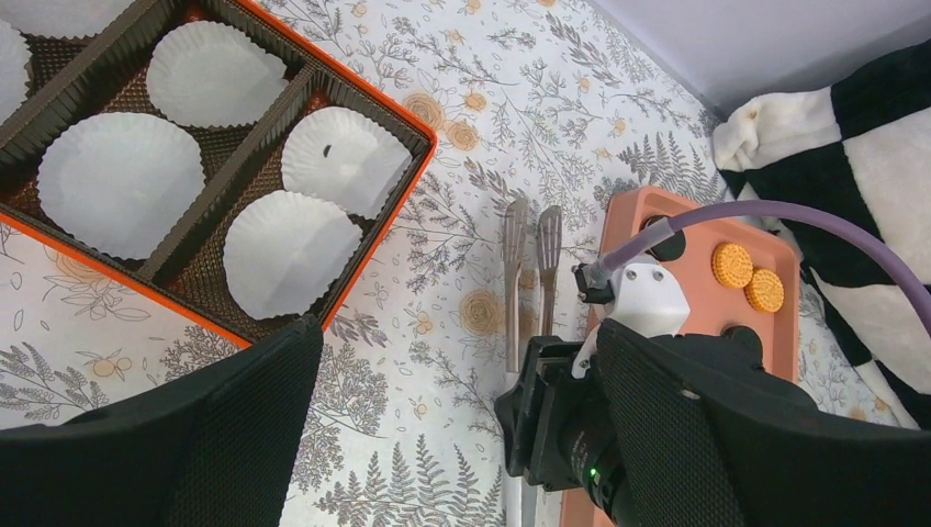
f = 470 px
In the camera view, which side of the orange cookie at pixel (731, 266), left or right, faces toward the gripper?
left
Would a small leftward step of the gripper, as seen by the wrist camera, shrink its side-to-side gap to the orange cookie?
no
